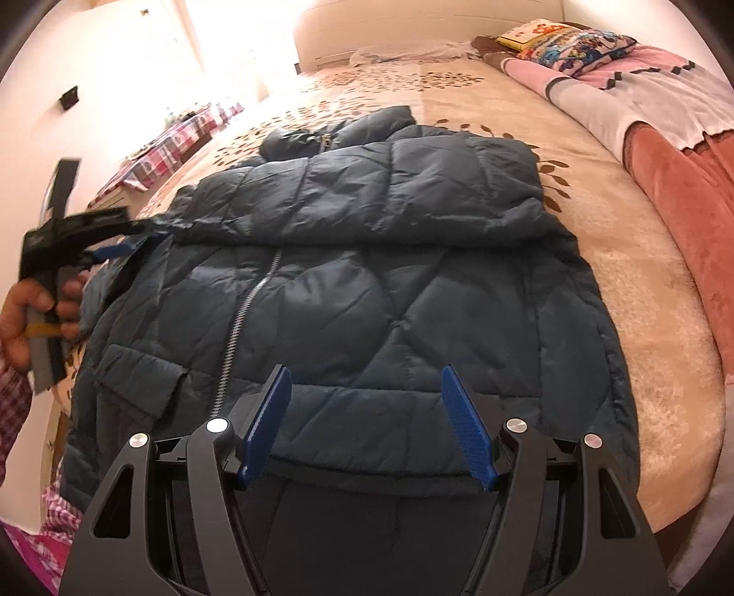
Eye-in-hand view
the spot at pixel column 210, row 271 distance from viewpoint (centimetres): 24.6
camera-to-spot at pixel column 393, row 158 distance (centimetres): 27.1
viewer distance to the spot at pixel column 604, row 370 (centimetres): 12.9
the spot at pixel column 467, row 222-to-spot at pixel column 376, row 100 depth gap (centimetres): 37.1
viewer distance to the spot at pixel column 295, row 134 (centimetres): 38.8
